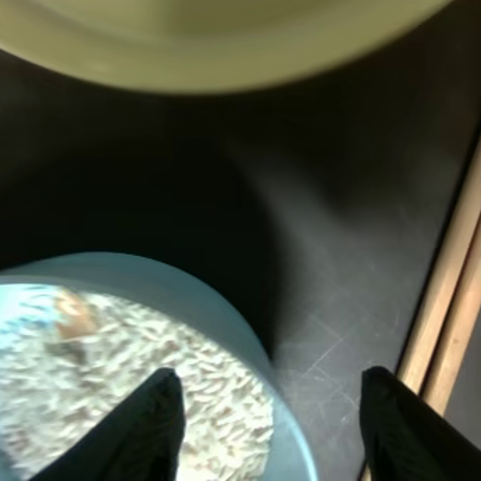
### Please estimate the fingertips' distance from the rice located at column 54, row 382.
7.8 cm.

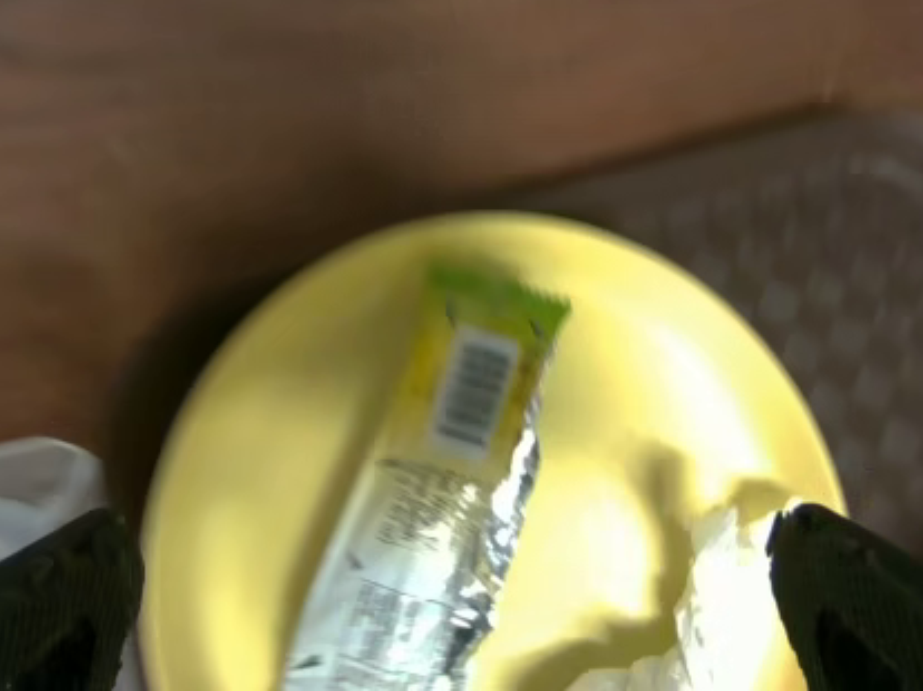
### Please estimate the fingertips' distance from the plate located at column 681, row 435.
13.7 cm.

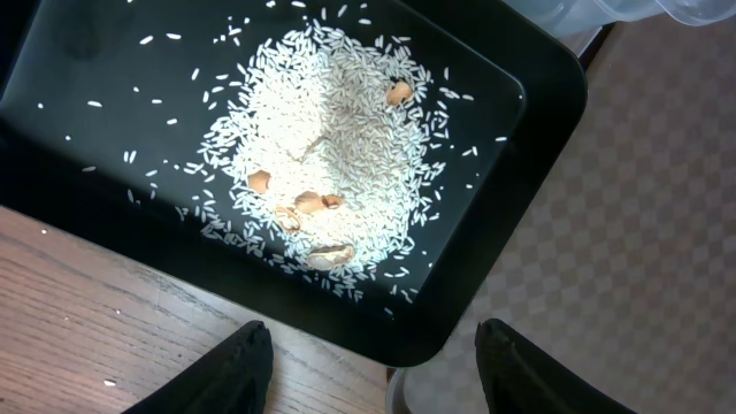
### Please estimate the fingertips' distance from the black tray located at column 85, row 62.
20.1 cm.

